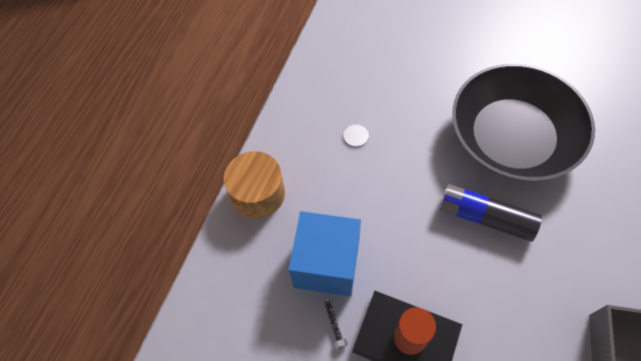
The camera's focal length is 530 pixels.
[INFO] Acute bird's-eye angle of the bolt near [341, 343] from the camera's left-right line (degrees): 72
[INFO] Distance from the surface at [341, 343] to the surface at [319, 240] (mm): 71
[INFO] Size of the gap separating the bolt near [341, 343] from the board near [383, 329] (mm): 4
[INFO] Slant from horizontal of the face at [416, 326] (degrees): 0
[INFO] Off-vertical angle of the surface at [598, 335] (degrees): 0
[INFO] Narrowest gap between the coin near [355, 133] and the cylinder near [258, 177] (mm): 62
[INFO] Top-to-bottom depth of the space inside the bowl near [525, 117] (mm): 21
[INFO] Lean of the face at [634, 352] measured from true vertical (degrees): 90
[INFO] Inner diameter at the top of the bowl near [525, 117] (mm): 103
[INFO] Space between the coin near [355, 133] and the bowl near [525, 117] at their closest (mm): 69
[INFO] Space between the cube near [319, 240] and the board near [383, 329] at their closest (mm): 14
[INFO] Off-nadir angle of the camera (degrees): 27
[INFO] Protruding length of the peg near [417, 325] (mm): 39
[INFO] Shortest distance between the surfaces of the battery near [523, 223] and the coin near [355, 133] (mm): 76
